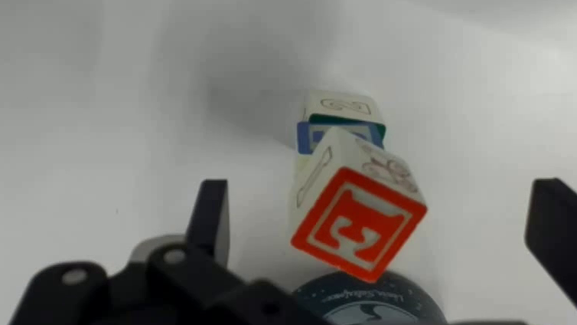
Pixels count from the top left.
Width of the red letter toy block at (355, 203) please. ~3.9cm.
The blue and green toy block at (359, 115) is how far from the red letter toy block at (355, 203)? ~6.8cm.
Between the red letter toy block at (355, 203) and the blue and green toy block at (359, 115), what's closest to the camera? The red letter toy block.
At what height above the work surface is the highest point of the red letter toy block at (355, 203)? ~9.1cm.
